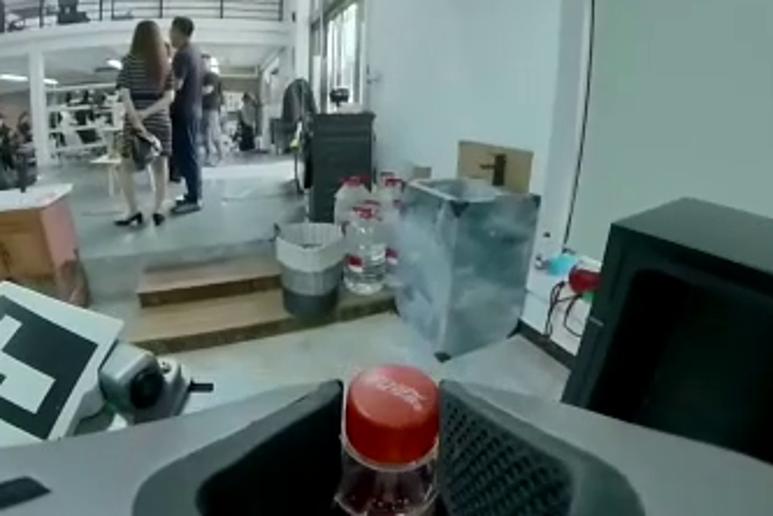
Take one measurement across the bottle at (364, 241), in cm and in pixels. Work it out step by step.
True span ≈ 53.0 cm
Edge pixels: (364, 205), (364, 294)
Span in the image = 294 - 205 = 89 px
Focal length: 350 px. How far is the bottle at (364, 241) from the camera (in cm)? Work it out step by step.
Distance from the camera = focal length × true span / span in the image = 350 × 53.0 / 89 = 208.4 cm
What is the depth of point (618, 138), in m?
1.46
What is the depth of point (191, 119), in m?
2.52
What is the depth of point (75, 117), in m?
4.98
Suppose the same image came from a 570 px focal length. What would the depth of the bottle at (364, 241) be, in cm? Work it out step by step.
Distance from the camera = focal length × true span / span in the image = 570 × 53.0 / 89 = 339.4 cm
